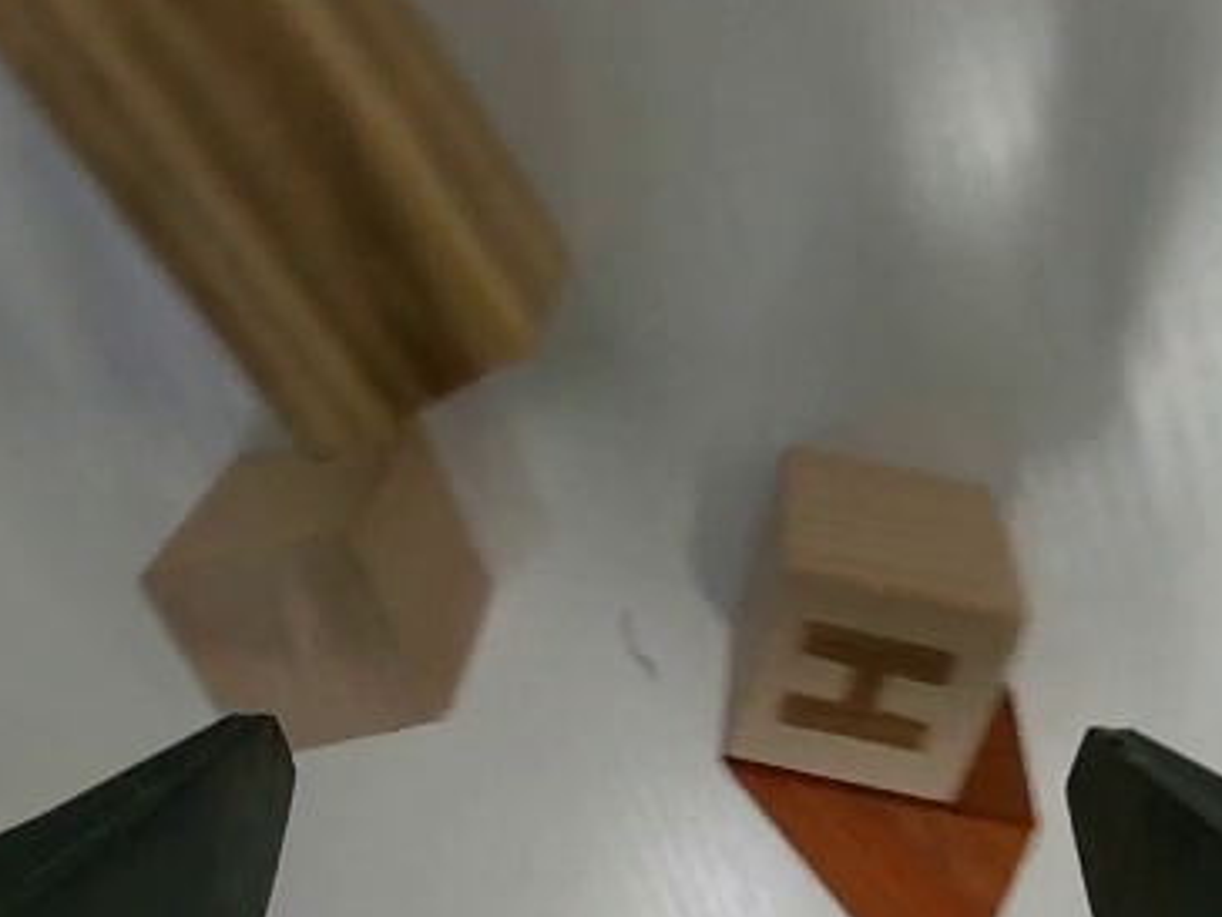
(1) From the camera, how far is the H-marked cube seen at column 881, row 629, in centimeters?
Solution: 15.1 cm
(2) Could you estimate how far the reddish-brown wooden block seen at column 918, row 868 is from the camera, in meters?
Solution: 0.170 m
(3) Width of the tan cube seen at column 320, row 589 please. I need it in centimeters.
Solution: 4.1 cm
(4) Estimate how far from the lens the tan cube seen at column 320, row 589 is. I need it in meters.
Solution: 0.155 m
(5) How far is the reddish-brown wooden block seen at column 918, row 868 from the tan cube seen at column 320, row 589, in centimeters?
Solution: 8.3 cm
